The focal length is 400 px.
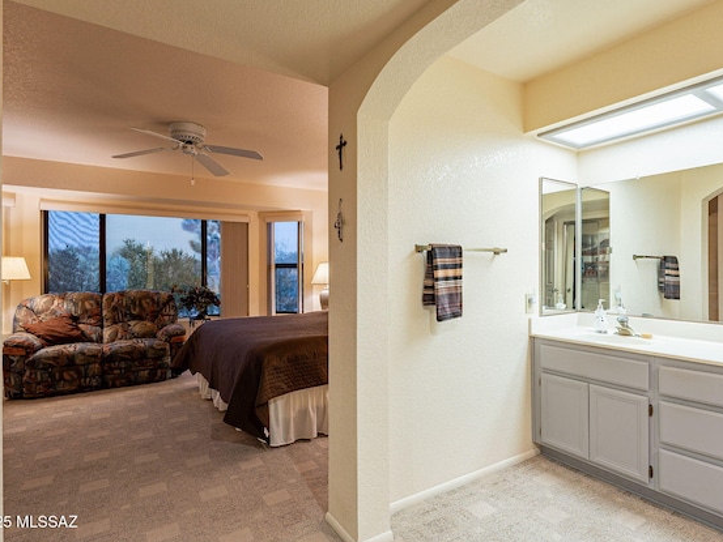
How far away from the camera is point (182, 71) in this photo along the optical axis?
8.58 ft

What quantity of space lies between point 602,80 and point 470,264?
133 centimetres

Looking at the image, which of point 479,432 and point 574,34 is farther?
point 479,432

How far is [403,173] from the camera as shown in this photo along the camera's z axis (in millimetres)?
2227

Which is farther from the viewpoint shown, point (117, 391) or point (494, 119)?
point (117, 391)

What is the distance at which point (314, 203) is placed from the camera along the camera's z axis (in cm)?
655

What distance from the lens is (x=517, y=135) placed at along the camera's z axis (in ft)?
8.91

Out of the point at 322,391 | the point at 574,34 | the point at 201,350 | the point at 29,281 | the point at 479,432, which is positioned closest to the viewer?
the point at 574,34

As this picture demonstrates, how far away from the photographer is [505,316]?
2655mm

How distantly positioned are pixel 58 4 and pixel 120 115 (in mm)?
2016

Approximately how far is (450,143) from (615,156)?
144cm

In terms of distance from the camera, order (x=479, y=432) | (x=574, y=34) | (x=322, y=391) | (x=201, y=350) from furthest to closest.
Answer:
(x=201, y=350) > (x=322, y=391) > (x=479, y=432) > (x=574, y=34)

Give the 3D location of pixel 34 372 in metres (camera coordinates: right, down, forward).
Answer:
(-3.33, 1.04, 4.32)

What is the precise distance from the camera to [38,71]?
2650 millimetres

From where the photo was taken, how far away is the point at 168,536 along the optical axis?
2095mm

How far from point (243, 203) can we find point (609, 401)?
16.5ft

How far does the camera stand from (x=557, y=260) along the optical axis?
2.97 meters

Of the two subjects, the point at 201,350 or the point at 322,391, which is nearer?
the point at 322,391

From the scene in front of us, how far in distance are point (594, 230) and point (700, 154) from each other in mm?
805

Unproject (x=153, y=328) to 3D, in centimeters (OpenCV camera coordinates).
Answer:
(-260, 72, 523)

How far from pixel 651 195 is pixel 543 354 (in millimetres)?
1354

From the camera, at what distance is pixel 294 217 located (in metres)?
6.60

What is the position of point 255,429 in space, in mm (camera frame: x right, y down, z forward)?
(-789, 1189, 3092)
